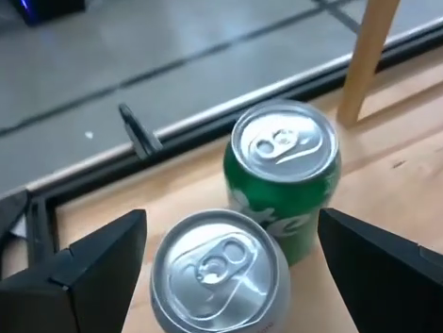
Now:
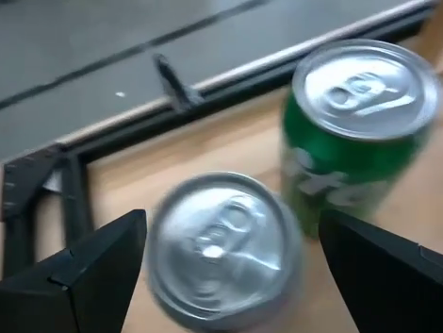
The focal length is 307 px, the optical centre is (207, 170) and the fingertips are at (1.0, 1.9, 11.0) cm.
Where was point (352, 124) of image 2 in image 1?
[276, 169]
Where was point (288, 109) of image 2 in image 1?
[227, 159]
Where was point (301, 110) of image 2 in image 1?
[236, 160]
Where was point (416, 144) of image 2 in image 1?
[327, 183]
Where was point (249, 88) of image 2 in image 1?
[202, 134]
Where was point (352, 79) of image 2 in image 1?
[274, 133]
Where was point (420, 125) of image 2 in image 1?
[324, 168]
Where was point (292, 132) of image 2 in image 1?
[231, 177]
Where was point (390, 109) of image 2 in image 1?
[303, 157]
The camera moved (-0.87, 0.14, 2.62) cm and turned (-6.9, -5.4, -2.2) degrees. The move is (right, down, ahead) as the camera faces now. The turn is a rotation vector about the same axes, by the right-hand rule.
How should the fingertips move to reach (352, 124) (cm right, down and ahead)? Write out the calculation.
Match in image 1: (276, 169)
Lens distortion: small
Without the rotation = (276, 169) rotated by (6.9, 5.4, 2.2) degrees = (309, 135)
Parallax in x = 309 - 352 = -43 px
Pixels from centre = 309 - 207 = 102 px
Depth = (focal length * move right - pixels from centre * move ahead) / parallax = (307 * (-0.87) - 102 * 2.62) / (-43) = (-267.09 - 267.24) / (-43) = -534.33 / (-43) = 12.4 cm
Right of the camera = (x - centre x) * depth / focal length = (352 - 207) * 12.4 / 307 = 5.9 cm
Down from the camera = (y - centre y) * depth / focal length = (124 - 170) * 12.4 / 307 = -1.9 cm
From the fingertips = (right, down, depth) - fingertips = (5.9, -1.9, 12.4) - (1.0, 1.9, 11.0) = (4.9, -3.8, 1.4) cm
Between the fingers? no
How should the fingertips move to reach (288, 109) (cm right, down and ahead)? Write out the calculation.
Match in image 1: (227, 159)
Lens distortion: small
Without the rotation = (227, 159) rotated by (6.9, 5.4, 2.2) degrees = (258, 123)
Parallax in x = 258 - 288 = -30 px
Pixels from centre = 258 - 207 = 51 px
Depth = (focal length * move right - pixels from centre * move ahead) / parallax = (307 * (-0.87) - 51 * 2.62) / (-30) = (-267.09 - 133.62) / (-30) = -400.71 / (-30) = 13.4 cm
Right of the camera = (x - centre x) * depth / focal length = (288 - 207) * 13.4 / 307 = 3.5 cm
Down from the camera = (y - centre y) * depth / focal length = (109 - 170) * 13.4 / 307 = -2.7 cm
From the fingertips = (right, down, depth) - fingertips = (3.5, -2.7, 13.4) - (1.0, 1.9, 11.0) = (2.5, -4.6, 2.4) cm
Between the fingers? no
